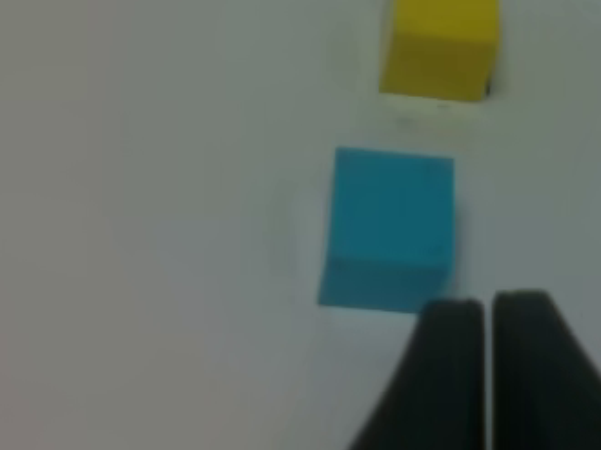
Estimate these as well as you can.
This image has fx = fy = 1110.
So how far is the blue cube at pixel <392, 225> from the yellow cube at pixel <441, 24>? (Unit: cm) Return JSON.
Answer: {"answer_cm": 8.5}
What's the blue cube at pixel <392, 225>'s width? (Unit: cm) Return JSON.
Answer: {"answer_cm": 4.0}
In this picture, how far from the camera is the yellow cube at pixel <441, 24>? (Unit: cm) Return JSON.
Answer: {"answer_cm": 40.7}
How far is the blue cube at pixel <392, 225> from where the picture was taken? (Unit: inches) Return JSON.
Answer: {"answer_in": 14.0}
